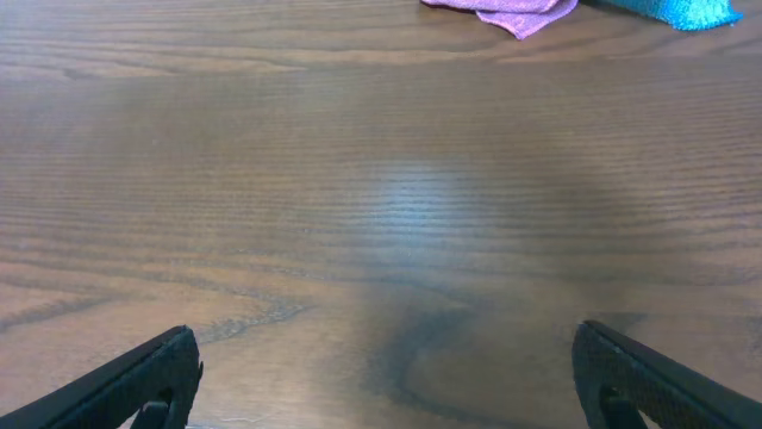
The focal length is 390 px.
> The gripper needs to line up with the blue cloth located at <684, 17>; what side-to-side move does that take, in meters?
0.216 m right
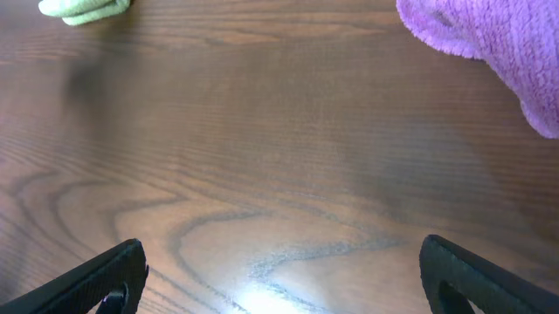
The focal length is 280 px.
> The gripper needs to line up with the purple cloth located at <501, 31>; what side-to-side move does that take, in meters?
0.122 m right
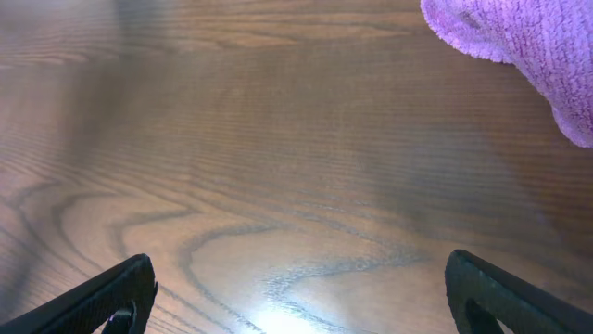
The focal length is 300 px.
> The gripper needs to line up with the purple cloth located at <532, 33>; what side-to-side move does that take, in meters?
0.123 m right
